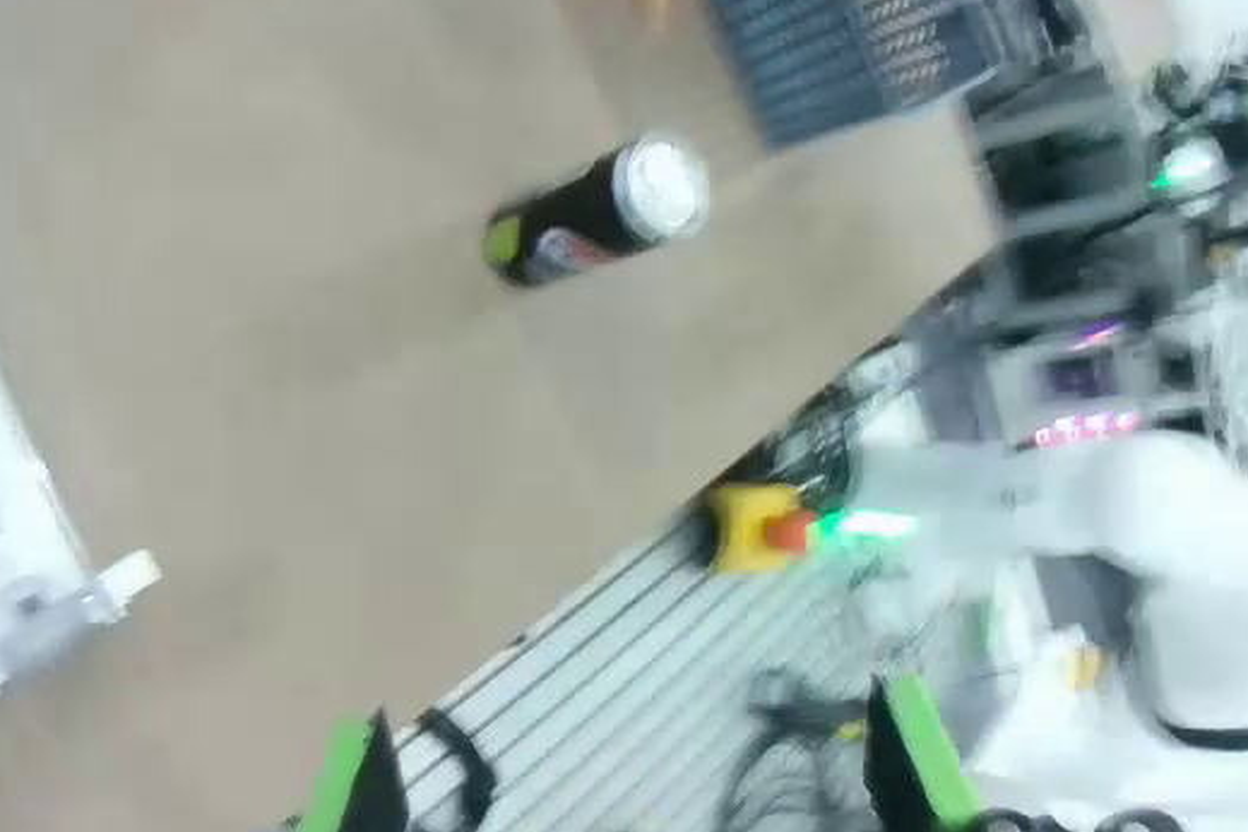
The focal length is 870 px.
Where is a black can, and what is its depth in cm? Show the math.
Position in the image: (595, 220)
Endpoints: (578, 177), (617, 260)
Apparent size = sqrt((617 - 578)^2 + (260 - 177)^2) = 92 px
True size ≈ 4.9 cm
Depth = focal length * true size / apparent size = 870 * 4.9 / 92 = 46.3 cm
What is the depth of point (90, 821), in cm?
36.4
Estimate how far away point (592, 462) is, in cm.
56.7
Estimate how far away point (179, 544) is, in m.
0.406
